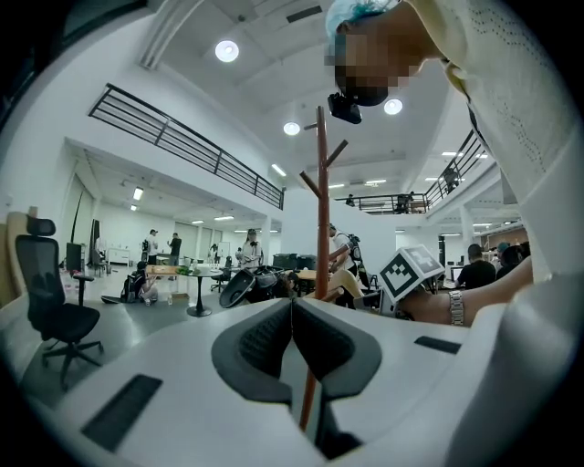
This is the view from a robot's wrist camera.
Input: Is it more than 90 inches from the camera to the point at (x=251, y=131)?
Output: Yes
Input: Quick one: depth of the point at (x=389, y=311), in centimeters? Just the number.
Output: 19.9
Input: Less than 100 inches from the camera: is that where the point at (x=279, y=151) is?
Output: No
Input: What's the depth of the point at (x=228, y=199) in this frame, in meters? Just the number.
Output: 3.509
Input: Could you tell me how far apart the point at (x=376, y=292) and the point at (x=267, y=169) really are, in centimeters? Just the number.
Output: 601.8
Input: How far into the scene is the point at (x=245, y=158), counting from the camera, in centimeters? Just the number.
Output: 426.5
